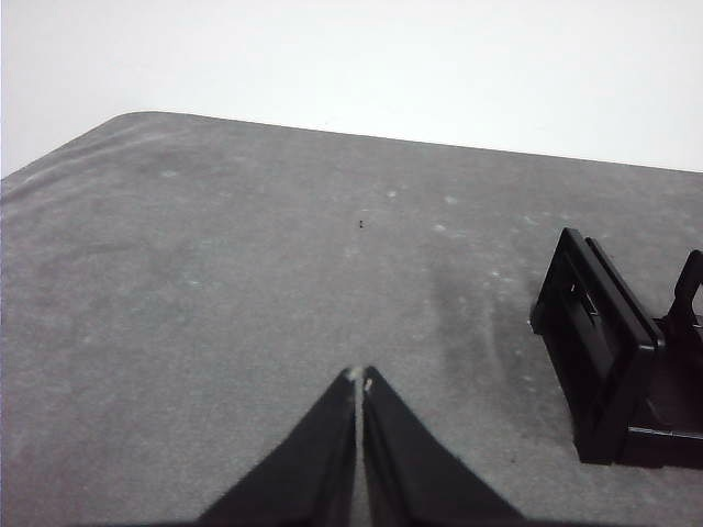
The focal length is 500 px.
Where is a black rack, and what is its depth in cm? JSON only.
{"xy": [628, 367], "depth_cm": 22.7}
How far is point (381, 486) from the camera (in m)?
0.091
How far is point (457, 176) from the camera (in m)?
0.604
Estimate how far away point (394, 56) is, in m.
0.643
